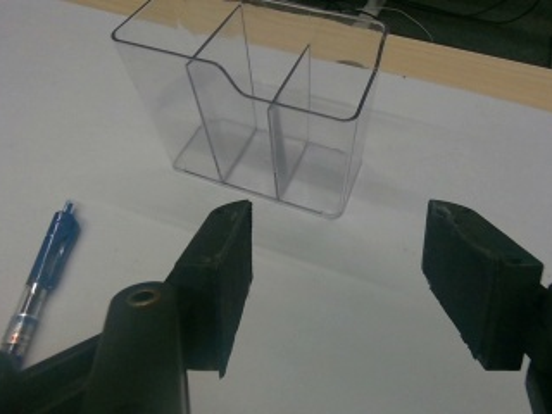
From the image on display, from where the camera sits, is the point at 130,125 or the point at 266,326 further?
the point at 130,125

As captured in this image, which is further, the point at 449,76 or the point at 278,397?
the point at 449,76

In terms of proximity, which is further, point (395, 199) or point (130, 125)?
point (130, 125)

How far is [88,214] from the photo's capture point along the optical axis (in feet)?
0.837

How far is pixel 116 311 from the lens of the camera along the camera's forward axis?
0.066m

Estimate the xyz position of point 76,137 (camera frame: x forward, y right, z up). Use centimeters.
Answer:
(29.8, -15.2, 5.4)

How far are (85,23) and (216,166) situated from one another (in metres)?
0.261

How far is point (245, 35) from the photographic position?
244 mm

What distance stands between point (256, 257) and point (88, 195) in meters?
0.127

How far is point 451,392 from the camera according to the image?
0.179m

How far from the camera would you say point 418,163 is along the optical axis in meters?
0.262

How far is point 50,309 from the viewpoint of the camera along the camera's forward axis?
0.219 m

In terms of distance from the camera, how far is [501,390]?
7.00 inches

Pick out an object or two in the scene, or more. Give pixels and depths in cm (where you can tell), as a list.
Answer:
- organizer (254, 97)
- pen (42, 269): 22.5 cm

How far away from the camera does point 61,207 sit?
260 mm

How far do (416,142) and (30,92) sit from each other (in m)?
0.322

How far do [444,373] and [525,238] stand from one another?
10.3 cm

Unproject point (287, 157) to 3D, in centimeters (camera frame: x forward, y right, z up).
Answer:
(21.7, 0.7, 2.8)
